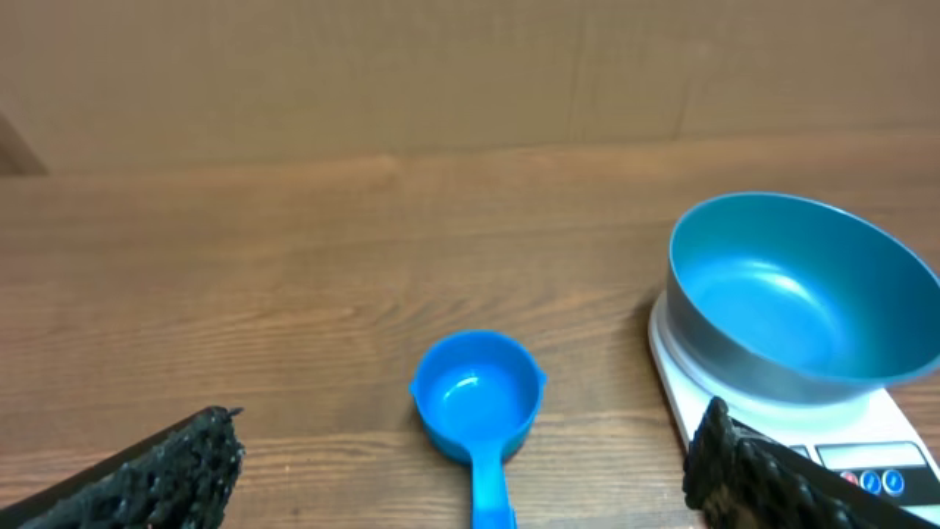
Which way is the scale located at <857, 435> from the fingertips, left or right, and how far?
right by 26.2 centimeters
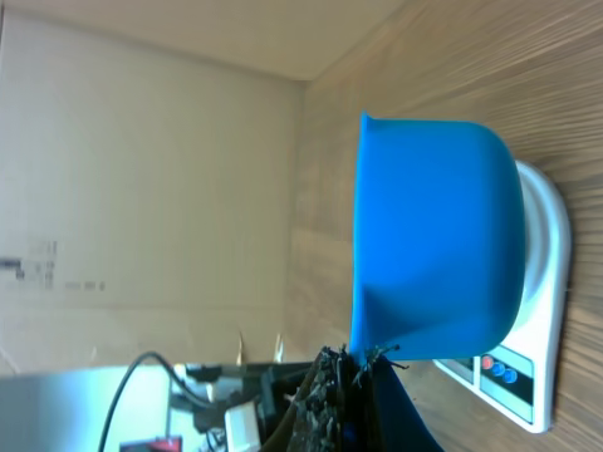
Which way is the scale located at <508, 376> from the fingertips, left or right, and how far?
right by 12.3 centimeters
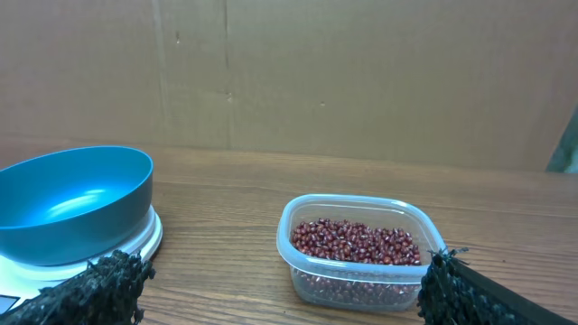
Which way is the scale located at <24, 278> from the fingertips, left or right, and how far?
left by 25.0 centimeters
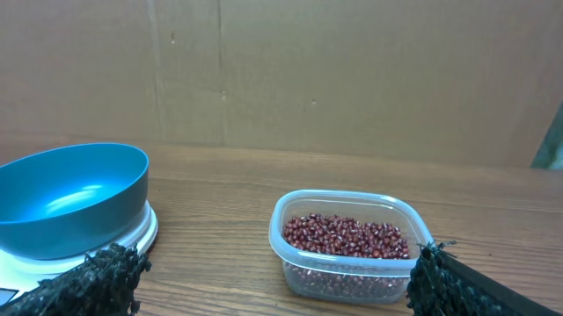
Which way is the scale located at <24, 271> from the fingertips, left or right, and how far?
left by 25.0 centimeters
